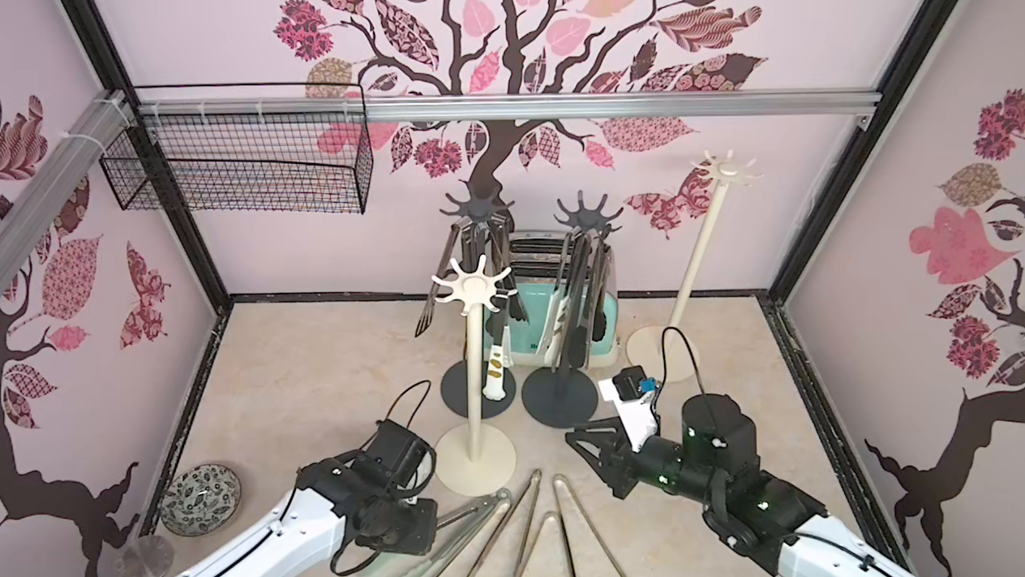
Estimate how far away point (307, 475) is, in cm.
58.7
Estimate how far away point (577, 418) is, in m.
1.051
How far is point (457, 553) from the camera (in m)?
0.887
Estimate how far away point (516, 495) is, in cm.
94.8
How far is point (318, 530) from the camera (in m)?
0.537
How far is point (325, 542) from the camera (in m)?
0.550
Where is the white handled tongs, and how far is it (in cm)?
(502, 355), 73.7 cm
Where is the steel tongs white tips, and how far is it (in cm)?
(552, 338), 86.1 cm
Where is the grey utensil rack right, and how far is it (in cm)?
(566, 396), 107.1 cm
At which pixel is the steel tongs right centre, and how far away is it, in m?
(558, 482), 0.966 m
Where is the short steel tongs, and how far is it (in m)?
(551, 516), 0.927 m
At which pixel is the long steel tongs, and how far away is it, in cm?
(503, 503), 93.8 cm
